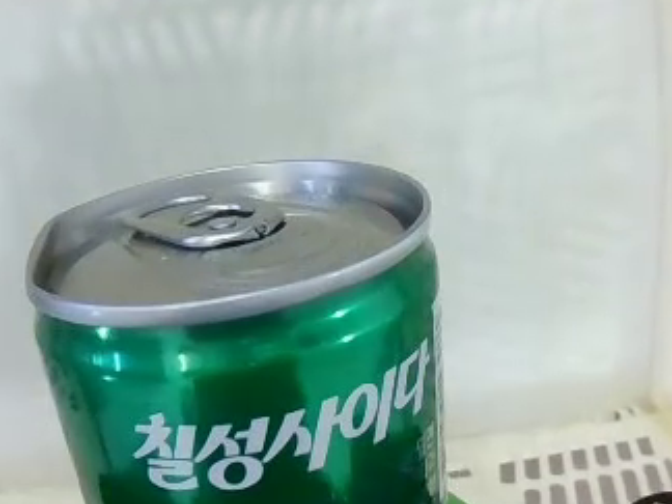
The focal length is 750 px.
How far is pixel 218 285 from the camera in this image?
0.085 m

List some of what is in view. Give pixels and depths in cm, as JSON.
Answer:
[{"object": "green drink can", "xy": [239, 440], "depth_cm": 8.5}]

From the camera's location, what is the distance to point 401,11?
27.5cm

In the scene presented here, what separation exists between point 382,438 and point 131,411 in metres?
0.031

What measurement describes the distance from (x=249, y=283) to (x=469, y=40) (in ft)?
0.735

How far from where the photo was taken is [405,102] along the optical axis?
286 millimetres

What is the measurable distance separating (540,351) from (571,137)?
9.4 centimetres

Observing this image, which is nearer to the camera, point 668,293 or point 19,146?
point 19,146

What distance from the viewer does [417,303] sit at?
94mm

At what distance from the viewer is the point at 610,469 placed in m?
0.300

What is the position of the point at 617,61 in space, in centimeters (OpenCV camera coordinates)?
(11.9, -7.9, 29.3)

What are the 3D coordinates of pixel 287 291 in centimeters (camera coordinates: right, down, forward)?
(-0.5, 0.4, 8.3)

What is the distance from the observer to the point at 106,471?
0.295 feet

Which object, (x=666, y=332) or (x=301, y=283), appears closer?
(x=301, y=283)

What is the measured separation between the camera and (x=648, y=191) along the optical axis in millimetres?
310

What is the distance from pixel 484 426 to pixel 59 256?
0.875 ft

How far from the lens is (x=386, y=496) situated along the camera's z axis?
9.4 cm
